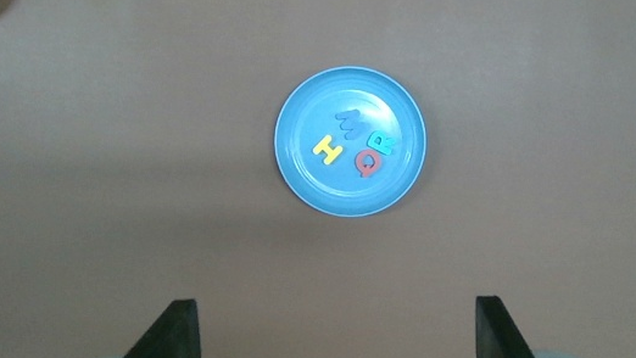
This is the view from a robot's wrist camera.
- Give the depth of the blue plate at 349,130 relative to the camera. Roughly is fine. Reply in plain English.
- 63 cm, roughly.
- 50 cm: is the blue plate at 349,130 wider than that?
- nope
